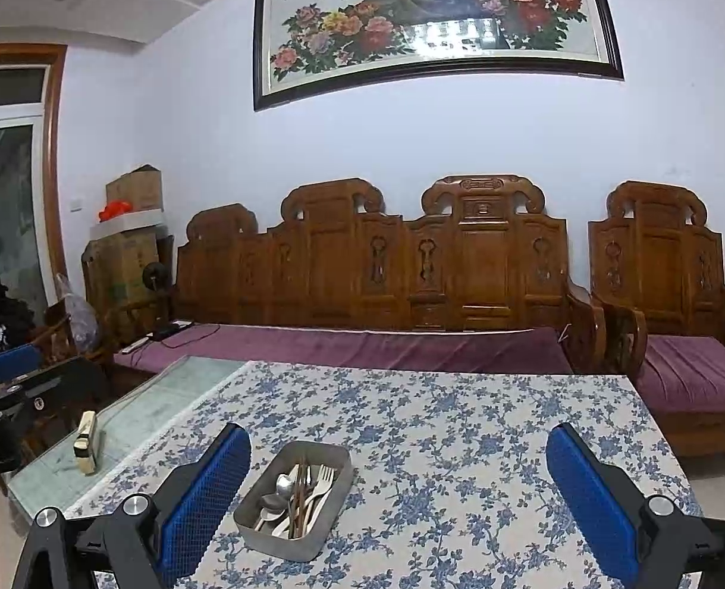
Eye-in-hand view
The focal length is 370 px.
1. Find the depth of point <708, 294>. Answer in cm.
Roughly 105.3 cm.
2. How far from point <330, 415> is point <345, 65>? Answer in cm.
About 157.8 cm, straight-line.
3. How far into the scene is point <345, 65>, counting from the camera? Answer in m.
Somewhere near 1.531 m.
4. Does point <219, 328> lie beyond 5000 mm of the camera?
No
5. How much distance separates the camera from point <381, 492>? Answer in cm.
It's 51.3 cm away.
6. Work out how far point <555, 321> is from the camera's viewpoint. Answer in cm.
Roughly 133.6 cm from the viewpoint.
